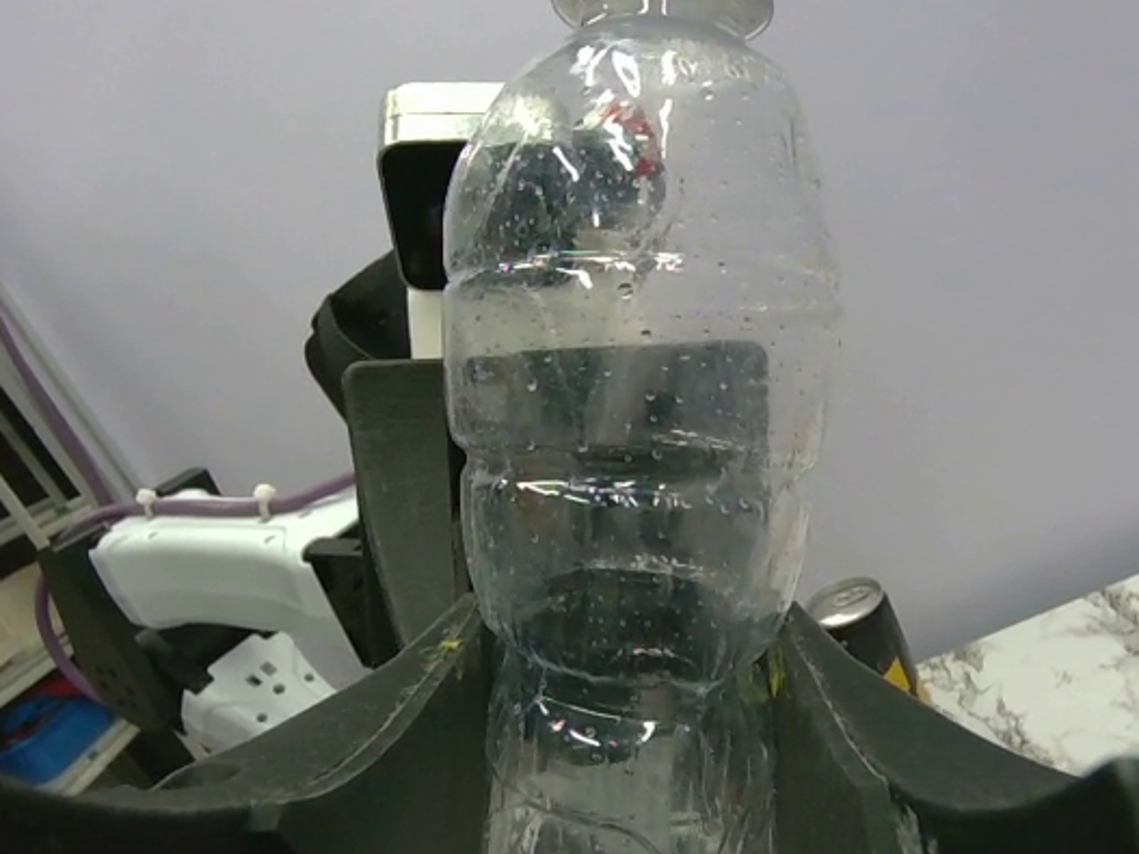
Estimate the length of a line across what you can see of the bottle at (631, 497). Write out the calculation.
Real span ≈ 4.7 cm
Endpoints: (463, 497), (805, 497)
Apparent span = 805 - 463 = 342 px
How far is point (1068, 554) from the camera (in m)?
0.711
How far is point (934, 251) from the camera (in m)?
0.633
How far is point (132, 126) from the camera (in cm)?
60.0
